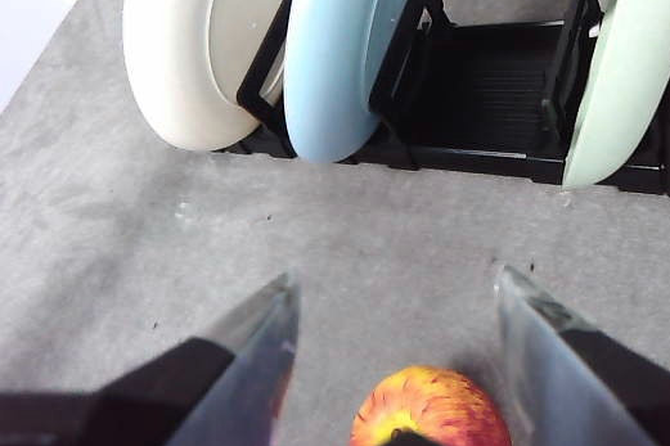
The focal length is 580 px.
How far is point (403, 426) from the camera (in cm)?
26.0
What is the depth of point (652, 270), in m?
0.30
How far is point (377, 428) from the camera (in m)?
0.27
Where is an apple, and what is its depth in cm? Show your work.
Pixel: (435, 404)
Edges: (354, 424), (504, 424)
Span in pixels = 504 - 354 = 150 px
Actual span ≈ 7.1 cm
Depth = focal length × actual span / span in pixels = 580 × 7.1 / 150 = 27.5 cm
